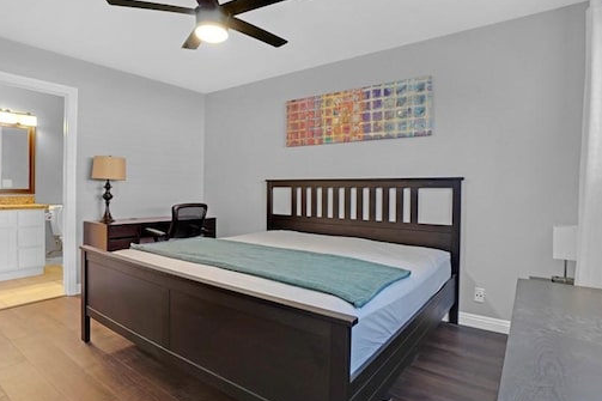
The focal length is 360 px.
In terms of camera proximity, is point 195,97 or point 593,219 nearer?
point 593,219

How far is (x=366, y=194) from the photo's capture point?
145 inches

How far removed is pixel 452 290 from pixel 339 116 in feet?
6.58

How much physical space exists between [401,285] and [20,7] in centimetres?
338

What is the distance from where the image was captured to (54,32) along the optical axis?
3011 millimetres

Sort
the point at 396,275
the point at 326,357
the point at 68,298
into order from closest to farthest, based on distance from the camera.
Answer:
the point at 326,357
the point at 396,275
the point at 68,298

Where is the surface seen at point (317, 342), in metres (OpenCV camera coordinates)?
(0.06, 0.58, 1.50)

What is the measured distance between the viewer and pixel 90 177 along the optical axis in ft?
12.5

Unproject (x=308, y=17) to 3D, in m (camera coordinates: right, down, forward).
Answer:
(0.05, -1.46, 2.85)

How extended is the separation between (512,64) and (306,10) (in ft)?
5.62

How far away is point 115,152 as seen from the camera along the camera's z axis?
406 cm

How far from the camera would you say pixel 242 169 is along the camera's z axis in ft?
15.5

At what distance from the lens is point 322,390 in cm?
148

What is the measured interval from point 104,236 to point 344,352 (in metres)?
3.07

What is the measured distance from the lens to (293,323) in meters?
1.56

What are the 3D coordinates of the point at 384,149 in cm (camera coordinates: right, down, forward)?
(82, -51, 362)

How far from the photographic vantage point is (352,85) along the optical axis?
3.79 meters

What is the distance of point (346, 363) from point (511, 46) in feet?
9.45

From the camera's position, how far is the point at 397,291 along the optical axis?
202cm

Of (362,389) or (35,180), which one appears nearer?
(362,389)

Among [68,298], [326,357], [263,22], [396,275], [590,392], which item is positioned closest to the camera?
[590,392]

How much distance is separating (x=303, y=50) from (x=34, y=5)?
228 centimetres

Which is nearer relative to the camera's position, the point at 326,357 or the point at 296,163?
the point at 326,357
